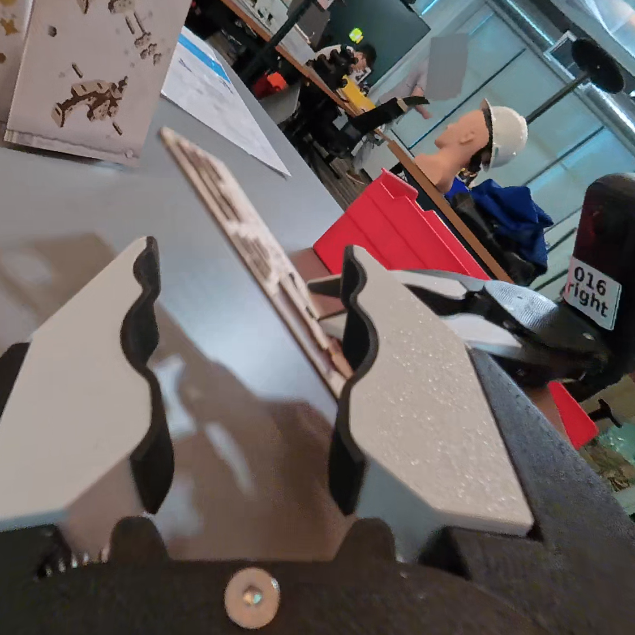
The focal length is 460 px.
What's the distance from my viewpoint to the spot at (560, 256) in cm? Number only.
524.2
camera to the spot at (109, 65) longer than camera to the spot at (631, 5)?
Nope.
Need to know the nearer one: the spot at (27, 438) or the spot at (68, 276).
spot at (27, 438)
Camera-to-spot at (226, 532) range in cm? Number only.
17.4
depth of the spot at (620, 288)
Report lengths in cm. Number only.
26.0
